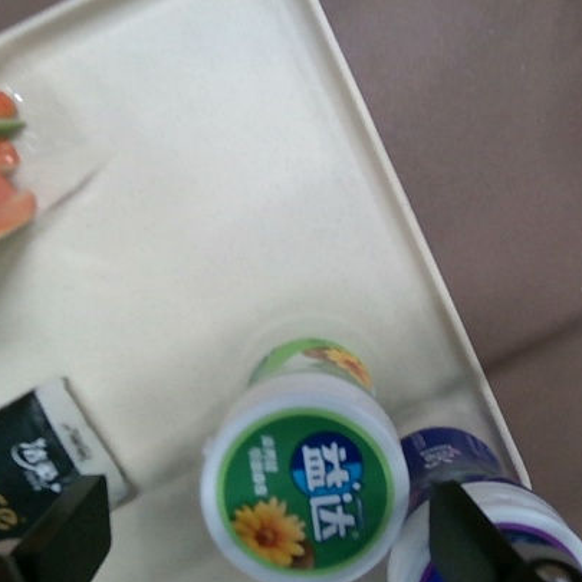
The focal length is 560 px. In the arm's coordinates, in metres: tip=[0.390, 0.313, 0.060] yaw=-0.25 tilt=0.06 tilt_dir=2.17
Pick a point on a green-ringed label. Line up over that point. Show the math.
Green-ringed label: pixel (306, 482)
Where the gripper would land: (276, 478)
Gap right in the picture: about 0.010 m
Gap up in the picture: about 0.002 m
Picture right, in the arm's axes = (cos(yaw), sin(yaw)) = (cos(-0.25), sin(-0.25)) = (0.969, -0.247)
Picture up, in the arm's axes = (-sin(yaw), cos(yaw)) = (0.247, 0.969)
Move = gap right * picture right + gap up * picture up = 0.010 * (0.969, -0.247) + 0.002 * (0.247, 0.969) = (0.010, -0.001) m
Goal = tip + move = (0.390, 0.313) + (0.010, -0.001) = (0.400, 0.312) m
Length of the move = sqrt(0.010^2 + (-0.001)^2) = 0.010 m
Lined up to begin with (within 0.02 m)? 0.010 < 0.02, so yes
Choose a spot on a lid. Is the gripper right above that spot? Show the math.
Lid: pixel (552, 523)
Where the gripper would land: (276, 478)
Gap right in the picture: about 0.074 m
Gap up in the picture: about -0.010 m
Picture right, in the arm's axes = (cos(yaw), sin(yaw)) = (cos(-0.25), sin(-0.25)) = (0.969, -0.247)
Picture up, in the arm's axes = (-sin(yaw), cos(yaw)) = (0.247, 0.969)
Move = gap right * picture right + gap up * picture up = 0.074 * (0.969, -0.247) + (-0.010) * (0.247, 0.969) = (0.069, -0.028) m
Goal = tip + move = (0.390, 0.313) + (0.069, -0.028) = (0.459, 0.285) m
Length of the move = sqrt(0.069^2 + (-0.028)^2) = 0.074 m
Lined up (within 0.02 m)? 0.074 >= 0.02, so no
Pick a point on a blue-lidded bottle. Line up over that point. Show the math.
Blue-lidded bottle: pixel (460, 451)
Where the gripper would land: (276, 478)
Gap right in the picture: about 0.062 m
Gap up in the picture: about -0.013 m (measured in the arm's xy plane; from this camera angle, the point appears above the landing spot)
Picture right, in the arm's axes = (cos(yaw), sin(yaw)) = (cos(-0.25), sin(-0.25)) = (0.969, -0.247)
Picture up, in the arm's axes = (-sin(yaw), cos(yaw)) = (0.247, 0.969)
Move = gap right * picture right + gap up * picture up = 0.062 * (0.969, -0.247) + (-0.013) * (0.247, 0.969) = (0.057, -0.028) m
Goal = tip + move = (0.390, 0.313) + (0.057, -0.028) = (0.447, 0.285) m
Length of the move = sqrt(0.057^2 + (-0.028)^2) = 0.064 m
Lined up to begin with (within 0.02 m)? 0.064 >= 0.02, so no
